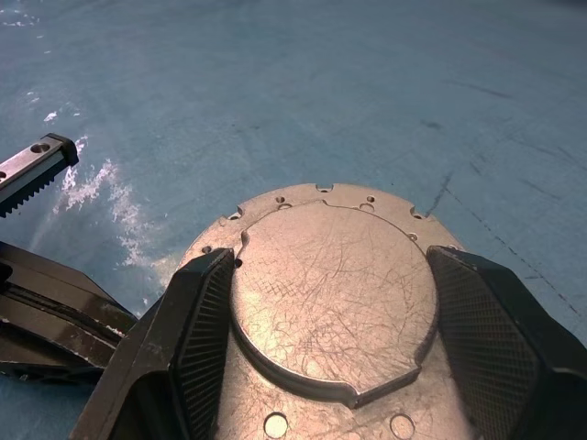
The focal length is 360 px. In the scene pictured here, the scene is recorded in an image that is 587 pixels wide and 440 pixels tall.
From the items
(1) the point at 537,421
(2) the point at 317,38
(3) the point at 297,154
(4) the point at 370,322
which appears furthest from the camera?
(2) the point at 317,38

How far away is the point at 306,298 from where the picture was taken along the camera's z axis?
0.094 m

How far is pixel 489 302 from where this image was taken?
0.075 m

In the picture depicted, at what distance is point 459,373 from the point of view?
84 mm

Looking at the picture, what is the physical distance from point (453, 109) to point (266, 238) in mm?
182

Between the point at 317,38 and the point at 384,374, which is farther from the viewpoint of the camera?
the point at 317,38

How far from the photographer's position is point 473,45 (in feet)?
0.941

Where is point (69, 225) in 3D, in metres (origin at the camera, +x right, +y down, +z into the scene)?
(-0.108, 0.002, 0.176)

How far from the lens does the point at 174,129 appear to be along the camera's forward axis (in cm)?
22.4

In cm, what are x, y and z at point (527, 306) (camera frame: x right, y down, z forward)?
(4.6, 1.7, 7.0)

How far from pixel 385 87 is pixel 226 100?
10.9 centimetres

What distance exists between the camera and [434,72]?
0.851 ft

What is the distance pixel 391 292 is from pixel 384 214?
0.114 feet

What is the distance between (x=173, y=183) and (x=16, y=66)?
0.216 meters

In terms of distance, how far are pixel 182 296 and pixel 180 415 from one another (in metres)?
0.023

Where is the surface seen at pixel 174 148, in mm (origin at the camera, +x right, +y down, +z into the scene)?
(-67, -42, 212)

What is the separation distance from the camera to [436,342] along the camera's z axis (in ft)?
0.302

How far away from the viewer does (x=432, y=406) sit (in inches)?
3.14

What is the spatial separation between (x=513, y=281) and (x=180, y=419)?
7.2 cm

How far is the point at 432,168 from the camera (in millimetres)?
197

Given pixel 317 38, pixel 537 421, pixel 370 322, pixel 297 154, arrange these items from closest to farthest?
pixel 537 421
pixel 370 322
pixel 297 154
pixel 317 38

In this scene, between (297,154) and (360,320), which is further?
(297,154)

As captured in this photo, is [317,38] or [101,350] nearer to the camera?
[101,350]
